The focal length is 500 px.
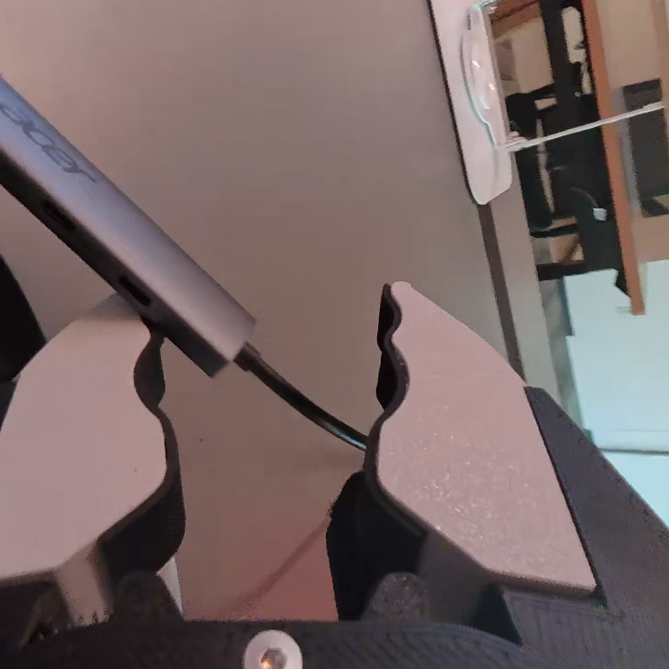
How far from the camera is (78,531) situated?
6.3 cm

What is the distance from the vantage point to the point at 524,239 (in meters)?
0.630

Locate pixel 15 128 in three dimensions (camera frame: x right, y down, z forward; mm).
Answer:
(-65, -42, 93)

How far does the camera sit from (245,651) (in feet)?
0.169

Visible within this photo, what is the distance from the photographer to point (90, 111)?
0.144 metres

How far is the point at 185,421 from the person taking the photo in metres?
0.168

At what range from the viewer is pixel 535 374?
0.609 meters

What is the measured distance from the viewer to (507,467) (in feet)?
0.264

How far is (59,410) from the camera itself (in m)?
0.080

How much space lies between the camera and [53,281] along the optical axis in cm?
13.1
